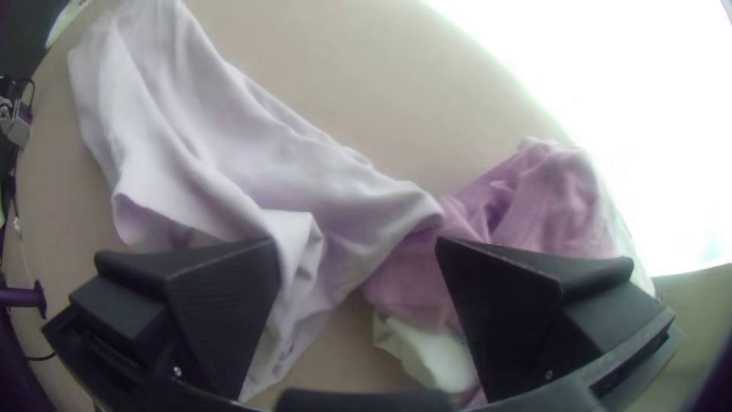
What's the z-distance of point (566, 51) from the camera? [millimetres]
roughly 324 millimetres

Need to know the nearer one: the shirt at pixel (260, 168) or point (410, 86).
the shirt at pixel (260, 168)

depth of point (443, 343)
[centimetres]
roughly 14.0 centimetres

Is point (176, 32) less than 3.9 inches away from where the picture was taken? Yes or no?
no

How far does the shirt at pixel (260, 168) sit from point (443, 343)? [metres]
roughly 0.175 metres

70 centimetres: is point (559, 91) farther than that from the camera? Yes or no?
no

